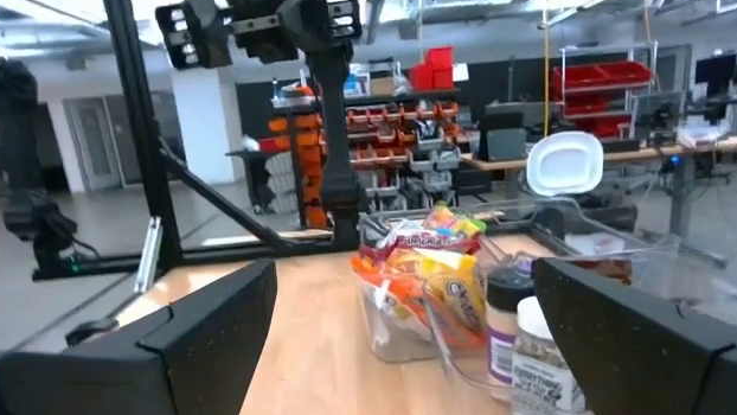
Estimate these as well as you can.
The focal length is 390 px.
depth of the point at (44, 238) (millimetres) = 757
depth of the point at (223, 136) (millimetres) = 4981
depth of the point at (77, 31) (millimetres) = 4709
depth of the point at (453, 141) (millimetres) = 2430
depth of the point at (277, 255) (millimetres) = 780
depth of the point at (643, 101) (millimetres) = 3471
